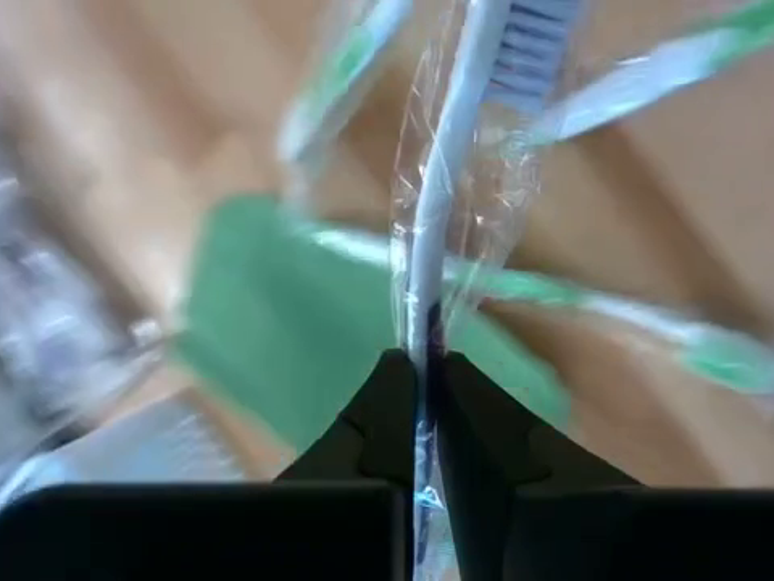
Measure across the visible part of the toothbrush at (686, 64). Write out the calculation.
True size ≈ 1.4 cm
Opposite edges: (674, 41), (695, 81)
Size in the image = √((695 − 674)² + (81 − 41)²) = 45 px
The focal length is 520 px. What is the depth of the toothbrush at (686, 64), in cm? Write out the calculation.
Distance = focal length × true size ÷ size in the image = 520 × 1.4 ÷ 45 = 16.2 cm
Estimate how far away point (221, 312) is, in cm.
27.7
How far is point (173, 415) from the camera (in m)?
0.304
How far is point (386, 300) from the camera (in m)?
0.235
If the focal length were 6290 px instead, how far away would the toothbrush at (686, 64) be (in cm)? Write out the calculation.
Distance = focal length × true size ÷ size in the image = 6290 × 1.4 ÷ 45 = 195.7 cm
